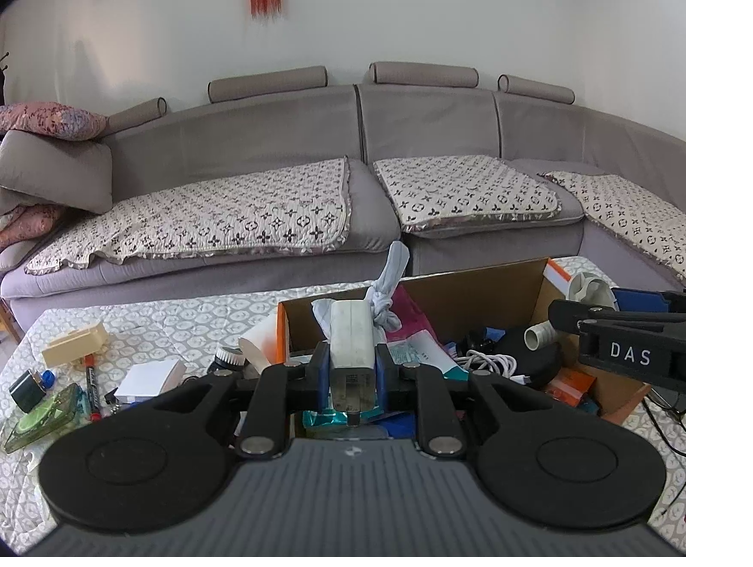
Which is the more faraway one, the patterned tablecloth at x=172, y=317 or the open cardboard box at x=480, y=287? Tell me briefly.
That would be the patterned tablecloth.
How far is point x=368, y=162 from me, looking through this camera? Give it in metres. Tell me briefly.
1.136 meters or so.
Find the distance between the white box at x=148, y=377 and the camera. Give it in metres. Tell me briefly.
Roughly 0.223 meters.
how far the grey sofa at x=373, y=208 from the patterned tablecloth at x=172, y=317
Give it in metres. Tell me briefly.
Best guess: 0.498 meters.
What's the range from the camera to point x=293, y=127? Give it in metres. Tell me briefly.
Approximately 1.054 meters.
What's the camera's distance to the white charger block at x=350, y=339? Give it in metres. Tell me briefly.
Somewhere near 0.115 meters.
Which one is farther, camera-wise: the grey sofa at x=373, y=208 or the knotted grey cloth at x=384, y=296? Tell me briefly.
The grey sofa lies farther out.
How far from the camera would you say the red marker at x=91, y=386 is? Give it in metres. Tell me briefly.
Close to 0.230 meters.
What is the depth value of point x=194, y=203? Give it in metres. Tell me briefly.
It's about 0.817 meters away.
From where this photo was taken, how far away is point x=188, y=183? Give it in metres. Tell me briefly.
1.076 meters from the camera.
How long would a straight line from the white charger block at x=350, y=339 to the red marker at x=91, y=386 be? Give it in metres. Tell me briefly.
They're about 0.304 meters apart.
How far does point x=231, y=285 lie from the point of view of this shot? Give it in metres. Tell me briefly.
It's about 0.659 meters away.
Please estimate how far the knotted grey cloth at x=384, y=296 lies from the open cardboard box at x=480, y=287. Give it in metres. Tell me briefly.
It comes to 0.093 meters.
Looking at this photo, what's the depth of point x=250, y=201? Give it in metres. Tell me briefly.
Depth: 0.755 meters.
